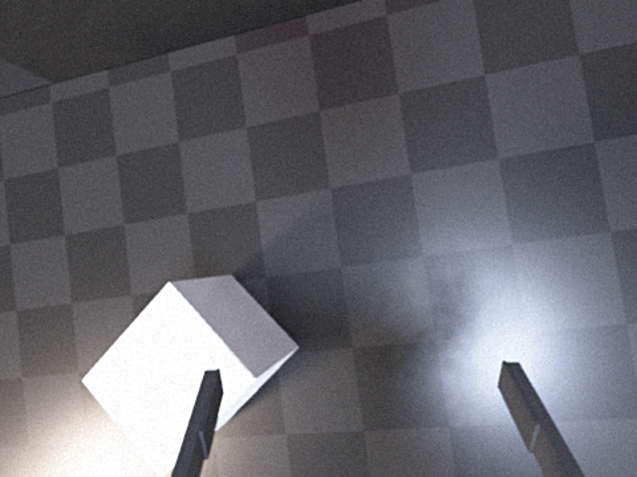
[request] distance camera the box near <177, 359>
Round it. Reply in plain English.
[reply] The box near <177, 359> lies at roughly 21 cm from the camera.
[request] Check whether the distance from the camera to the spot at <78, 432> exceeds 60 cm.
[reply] no
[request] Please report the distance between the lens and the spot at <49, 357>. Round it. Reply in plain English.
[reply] The spot at <49, 357> sits 31 cm from the camera.
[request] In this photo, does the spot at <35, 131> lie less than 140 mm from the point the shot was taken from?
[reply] no
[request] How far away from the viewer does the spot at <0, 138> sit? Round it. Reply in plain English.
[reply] Looking through the camera, the spot at <0, 138> is about 32 cm away.
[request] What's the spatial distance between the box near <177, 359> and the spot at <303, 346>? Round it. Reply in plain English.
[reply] The segment joining the box near <177, 359> and the spot at <303, 346> has a length of 8 cm.
